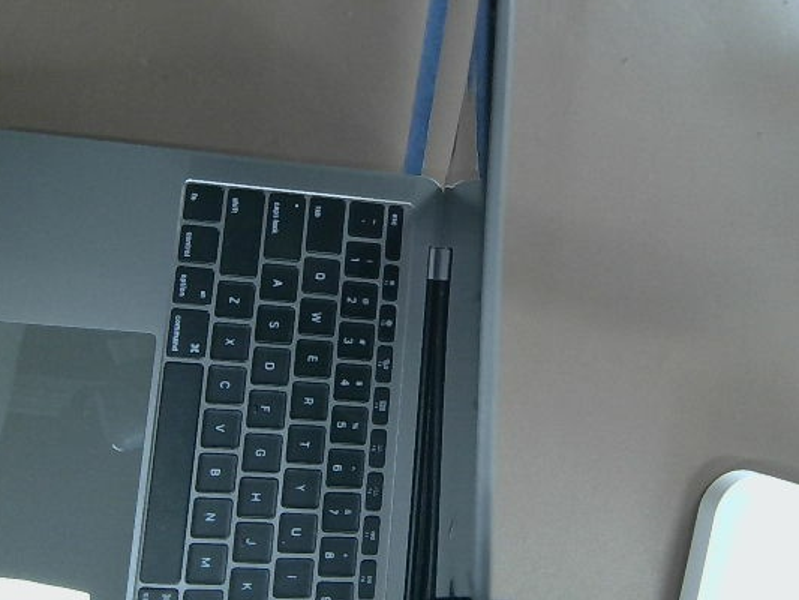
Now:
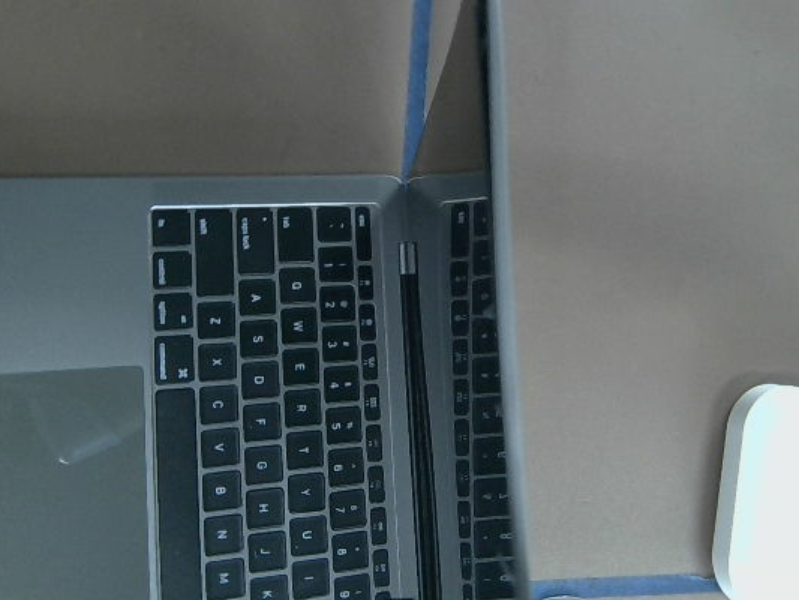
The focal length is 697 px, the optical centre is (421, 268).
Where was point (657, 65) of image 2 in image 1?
[663, 135]
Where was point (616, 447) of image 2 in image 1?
[587, 521]
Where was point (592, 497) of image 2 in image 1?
[557, 570]
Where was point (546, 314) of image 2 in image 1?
[528, 377]
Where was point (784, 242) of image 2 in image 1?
[776, 325]
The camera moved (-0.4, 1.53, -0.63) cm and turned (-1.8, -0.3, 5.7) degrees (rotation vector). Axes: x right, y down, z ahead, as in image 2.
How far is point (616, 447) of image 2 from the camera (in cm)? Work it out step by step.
Match in image 1: (587, 521)
Lens distortion: small
Corrected for the turn = (587, 521) rotated by (1.8, 0.3, -5.7) degrees = (612, 479)
Disparity in y = 479 − 447 = 32 px
Pixels from centre = 479 − 268 = 211 px
Depth = (focal length × move down − pixels from centre × move ahead) / disparity = (697 × 1.53 − 211 × (-0.63)) / 32 = (1066.41 − (-132.93)) / 32 = 1199.34 / 32 = 37.5 cm
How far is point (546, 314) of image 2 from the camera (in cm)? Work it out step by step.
Match in image 1: (528, 377)
Lens distortion: small
Corrected for the turn = (528, 377) rotated by (1.8, 0.3, -5.7) degrees = (540, 344)
Disparity in y = 344 − 314 = 30 px
Pixels from centre = 344 − 268 = 76 px
Depth = (focal length × move down − pixels from centre × move ahead) / disparity = (697 × 1.53 − 76 × (-0.63)) / 30 = (1066.41 − (-47.88)) / 30 = 1114.29 / 30 = 37.1 cm
